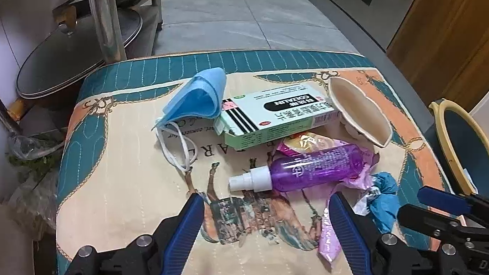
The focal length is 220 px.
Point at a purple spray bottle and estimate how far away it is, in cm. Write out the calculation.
Position in the image: (302, 169)
Edges: (293, 156), (300, 188)
Apparent size = √((300 - 293)² + (188 - 156)²) = 33 px
Actual size ≈ 3.0 cm
Distance from the camera = focal length × actual size / apparent size = 220 × 3.0 / 33 = 20.0 cm
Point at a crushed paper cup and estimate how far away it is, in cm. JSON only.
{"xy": [360, 117], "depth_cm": 22.1}
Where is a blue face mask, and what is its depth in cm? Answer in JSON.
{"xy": [196, 98], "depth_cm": 18.2}
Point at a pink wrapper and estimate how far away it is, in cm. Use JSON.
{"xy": [330, 240], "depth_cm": 17.7}
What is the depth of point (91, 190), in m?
0.16
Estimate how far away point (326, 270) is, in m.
0.17
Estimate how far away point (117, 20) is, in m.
0.22
